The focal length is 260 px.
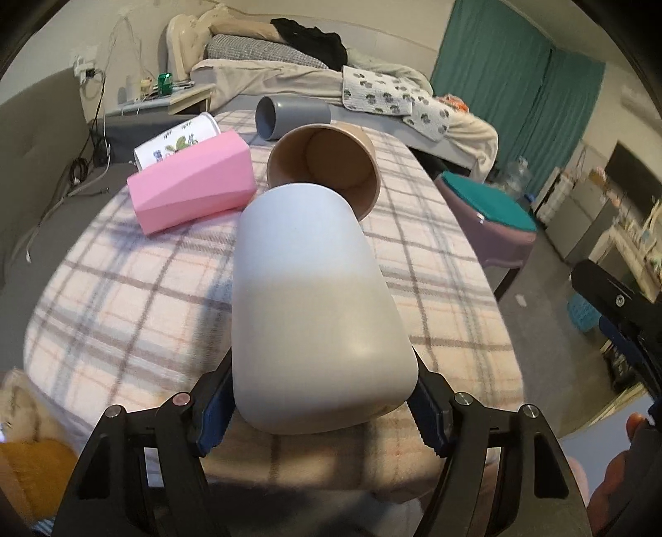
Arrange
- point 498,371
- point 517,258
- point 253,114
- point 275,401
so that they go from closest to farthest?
point 275,401
point 498,371
point 253,114
point 517,258

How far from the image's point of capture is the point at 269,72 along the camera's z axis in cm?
99.9

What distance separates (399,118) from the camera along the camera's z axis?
116.6cm

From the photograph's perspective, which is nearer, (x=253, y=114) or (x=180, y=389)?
(x=180, y=389)

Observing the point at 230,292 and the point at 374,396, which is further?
the point at 230,292

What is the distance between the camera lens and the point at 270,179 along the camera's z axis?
18.7 cm

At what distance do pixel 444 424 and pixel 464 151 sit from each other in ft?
5.633

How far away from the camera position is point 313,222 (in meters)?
0.100

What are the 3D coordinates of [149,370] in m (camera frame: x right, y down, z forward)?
(-0.093, 0.047, 0.109)

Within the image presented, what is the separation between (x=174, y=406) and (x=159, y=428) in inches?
0.43

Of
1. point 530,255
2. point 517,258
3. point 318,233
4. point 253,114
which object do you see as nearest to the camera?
point 318,233

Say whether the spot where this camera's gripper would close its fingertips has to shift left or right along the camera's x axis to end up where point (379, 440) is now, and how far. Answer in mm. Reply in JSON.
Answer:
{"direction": "right", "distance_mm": 30}

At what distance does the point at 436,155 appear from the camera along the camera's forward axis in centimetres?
132.6

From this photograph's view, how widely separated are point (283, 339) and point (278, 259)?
0.030 metres

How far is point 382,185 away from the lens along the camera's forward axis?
290 millimetres

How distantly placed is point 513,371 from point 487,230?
1.221 ft

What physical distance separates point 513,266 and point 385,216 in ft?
1.525

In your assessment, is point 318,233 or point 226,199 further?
point 226,199

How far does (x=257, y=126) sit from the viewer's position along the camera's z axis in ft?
1.088

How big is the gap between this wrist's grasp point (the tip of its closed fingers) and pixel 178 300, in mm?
92

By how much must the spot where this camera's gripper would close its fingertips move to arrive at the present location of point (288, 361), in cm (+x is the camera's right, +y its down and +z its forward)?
(-0.9, -1.3, -6.1)

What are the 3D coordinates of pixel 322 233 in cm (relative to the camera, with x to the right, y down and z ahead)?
(0.1, -1.9, 9.7)

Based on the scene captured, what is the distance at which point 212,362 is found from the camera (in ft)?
0.402

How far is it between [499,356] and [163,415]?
8.31 inches

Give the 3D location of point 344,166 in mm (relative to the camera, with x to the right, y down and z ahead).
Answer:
(23, -116, 233)

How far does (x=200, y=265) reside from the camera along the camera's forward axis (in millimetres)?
161

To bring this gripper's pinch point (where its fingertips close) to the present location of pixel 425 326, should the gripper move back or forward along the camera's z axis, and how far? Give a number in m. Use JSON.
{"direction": "forward", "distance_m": 0.033}
